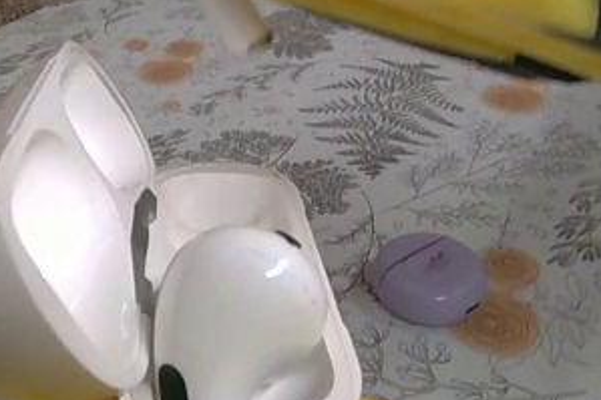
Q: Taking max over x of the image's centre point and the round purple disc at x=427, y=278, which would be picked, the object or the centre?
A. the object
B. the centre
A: A
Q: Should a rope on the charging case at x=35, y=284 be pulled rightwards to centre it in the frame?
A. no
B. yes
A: B
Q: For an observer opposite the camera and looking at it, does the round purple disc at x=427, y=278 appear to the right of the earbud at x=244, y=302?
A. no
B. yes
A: A
